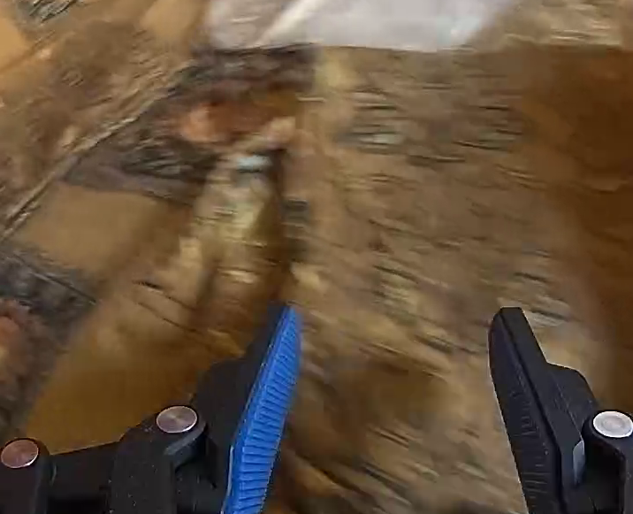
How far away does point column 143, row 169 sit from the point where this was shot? approx. 21.1 cm
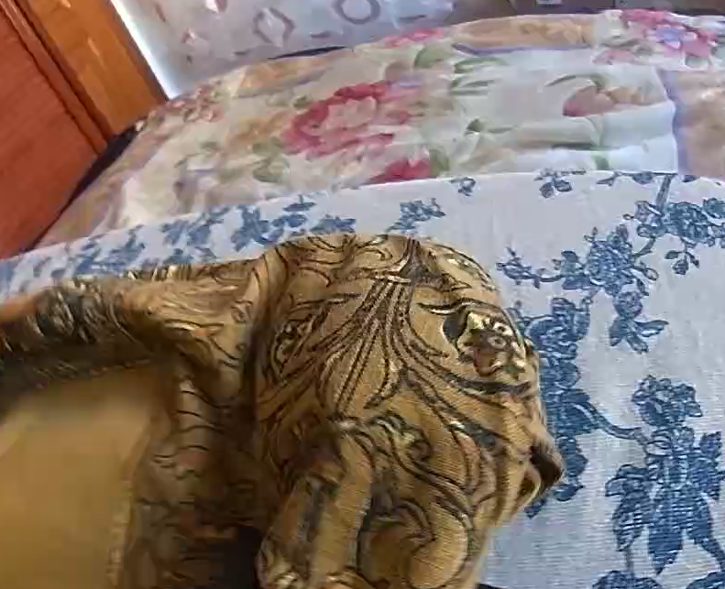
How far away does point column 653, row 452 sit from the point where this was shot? approx. 11.7 cm
